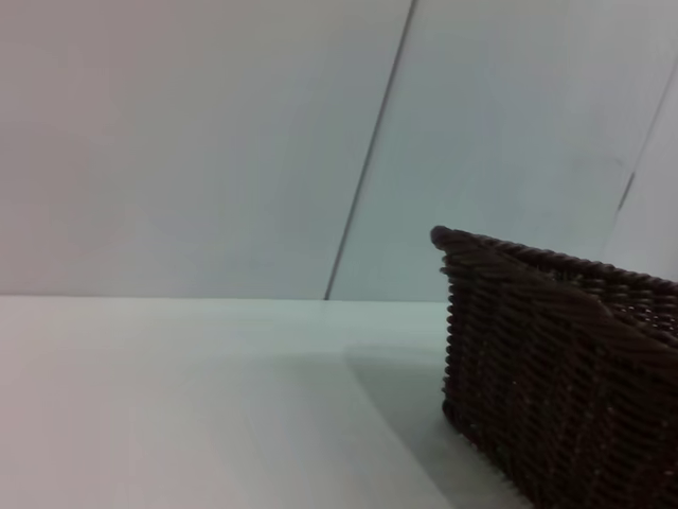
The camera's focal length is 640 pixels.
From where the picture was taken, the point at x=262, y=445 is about twelve inches away.
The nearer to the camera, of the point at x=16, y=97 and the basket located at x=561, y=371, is the basket located at x=561, y=371.
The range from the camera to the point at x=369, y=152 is nineteen inches.
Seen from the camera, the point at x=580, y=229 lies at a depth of twenty-six inches.
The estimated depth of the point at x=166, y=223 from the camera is sixteen inches.
